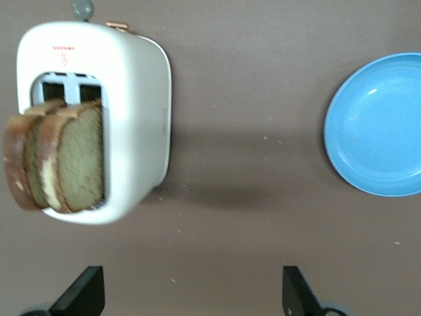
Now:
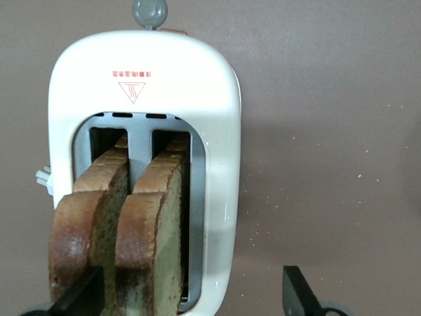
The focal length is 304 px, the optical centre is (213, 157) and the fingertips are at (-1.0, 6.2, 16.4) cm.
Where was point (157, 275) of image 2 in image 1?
[64, 161]
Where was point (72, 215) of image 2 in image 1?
[17, 123]
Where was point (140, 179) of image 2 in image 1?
[63, 109]
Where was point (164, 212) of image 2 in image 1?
[73, 128]
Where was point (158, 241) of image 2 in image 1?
[64, 140]
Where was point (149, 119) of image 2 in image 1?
[77, 77]
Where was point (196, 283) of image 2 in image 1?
[109, 186]
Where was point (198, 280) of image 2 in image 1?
[109, 184]
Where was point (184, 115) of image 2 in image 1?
[95, 74]
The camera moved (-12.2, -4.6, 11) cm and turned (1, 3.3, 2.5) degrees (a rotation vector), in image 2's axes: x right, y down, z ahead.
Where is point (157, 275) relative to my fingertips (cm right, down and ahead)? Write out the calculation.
Same point in image 1: (64, 161)
Lens distortion: small
Corrected for the turn = (64, 161) rotated by (-1, -3.3, -2.5) degrees = (42, 174)
Disparity in x = 42 - 157 = -115 px
Pixels from centre = 42 - 213 = -171 px
Depth = (focal length · move right - pixels from centre · move ahead) / disparity = (304 · (-12.2) - (-171) · 11) / (-115) = (-3708.8 - (-1881)) / (-115) = -1827.8 / (-115) = 15.9 cm
Right of the camera = (x - centre x) · depth / focal length = (157 - 213) · 15.9 / 304 = -2.9 cm
Down from the camera = (y - centre y) · depth / focal length = (275 - 157) · 15.9 / 304 = 6.2 cm
Offset = (right, down, depth) - fingertips = (-2.9, 6.2, 15.9) - (-1.0, 6.2, 16.4) = (-1.9, 0.0, -0.5) cm
Between the fingers? yes
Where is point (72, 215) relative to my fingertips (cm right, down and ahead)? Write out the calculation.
Same point in image 1: (17, 123)
Lens distortion: small
Corrected for the turn = (17, 123) rotated by (-1, -3.3, -2.5) degrees = (-10, 136)
Disparity in x = -10 - 72 = -82 px
Pixels from centre = -10 - 213 = -223 px
Depth = (focal length · move right - pixels from centre · move ahead) / disparity = (304 · (-12.2) - (-223) · 11) / (-82) = (-3708.8 - (-2453)) / (-82) = -1255.8 / (-82) = 15.3 cm
Right of the camera = (x - centre x) · depth / focal length = (72 - 213) · 15.3 / 304 = -7.1 cm
Down from the camera = (y - centre y) · depth / focal length = (215 - 157) · 15.3 / 304 = 2.9 cm
Offset = (right, down, depth) - fingertips = (-7.1, 2.9, 15.3) - (-1.0, 6.2, 16.4) = (-6.1, -3.3, -1.1) cm
Between the fingers? no
